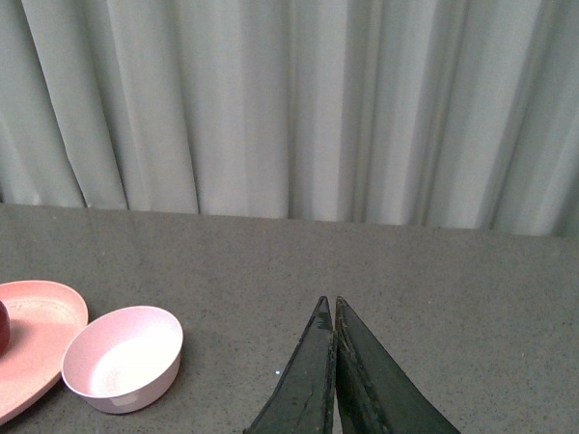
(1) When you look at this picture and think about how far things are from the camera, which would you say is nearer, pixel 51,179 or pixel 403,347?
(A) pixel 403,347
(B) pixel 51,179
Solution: A
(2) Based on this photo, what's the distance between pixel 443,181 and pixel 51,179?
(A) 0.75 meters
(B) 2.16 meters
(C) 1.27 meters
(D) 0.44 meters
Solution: A
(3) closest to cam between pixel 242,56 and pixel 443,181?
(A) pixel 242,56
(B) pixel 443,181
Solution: A
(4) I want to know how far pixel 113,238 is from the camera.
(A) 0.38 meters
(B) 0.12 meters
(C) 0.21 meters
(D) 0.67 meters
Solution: D
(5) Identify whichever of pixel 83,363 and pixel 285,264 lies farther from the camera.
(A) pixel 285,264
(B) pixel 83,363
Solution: A
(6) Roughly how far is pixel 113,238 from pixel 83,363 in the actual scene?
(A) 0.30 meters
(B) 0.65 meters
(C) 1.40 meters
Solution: A
